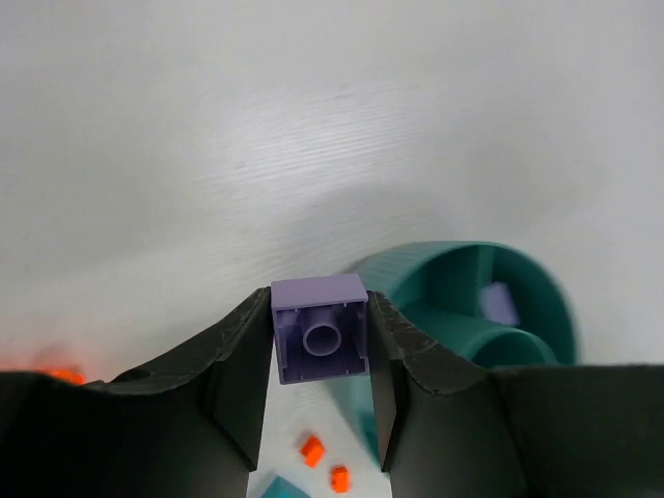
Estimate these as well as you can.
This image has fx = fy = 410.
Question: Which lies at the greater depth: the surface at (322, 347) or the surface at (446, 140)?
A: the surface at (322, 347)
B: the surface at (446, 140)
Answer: B

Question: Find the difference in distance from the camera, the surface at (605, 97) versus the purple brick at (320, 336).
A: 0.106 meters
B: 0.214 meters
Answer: B

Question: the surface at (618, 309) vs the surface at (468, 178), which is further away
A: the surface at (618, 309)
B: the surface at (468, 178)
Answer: A

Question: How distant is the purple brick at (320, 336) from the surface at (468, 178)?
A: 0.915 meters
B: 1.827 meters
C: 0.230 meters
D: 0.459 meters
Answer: C

